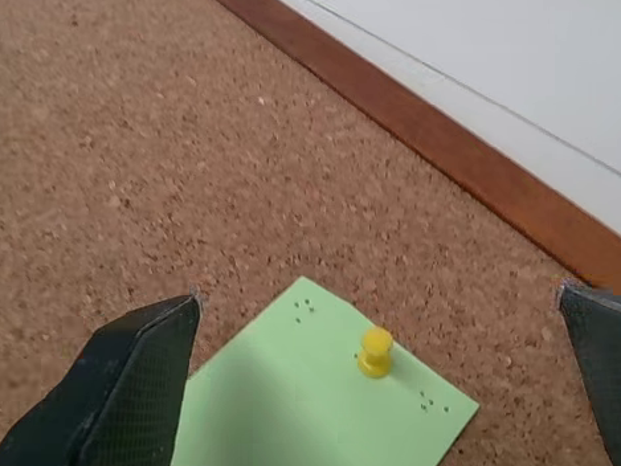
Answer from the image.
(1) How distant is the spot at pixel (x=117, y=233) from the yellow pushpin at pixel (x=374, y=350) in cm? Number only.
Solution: 7.9
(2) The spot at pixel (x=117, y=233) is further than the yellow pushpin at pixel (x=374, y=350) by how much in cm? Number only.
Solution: 3.7
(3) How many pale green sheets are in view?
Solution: Just one
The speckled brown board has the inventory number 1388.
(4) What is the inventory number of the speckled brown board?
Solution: The board's inventory number is 1388.
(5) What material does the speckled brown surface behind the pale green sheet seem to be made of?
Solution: Cork
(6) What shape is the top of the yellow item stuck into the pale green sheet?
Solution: Round
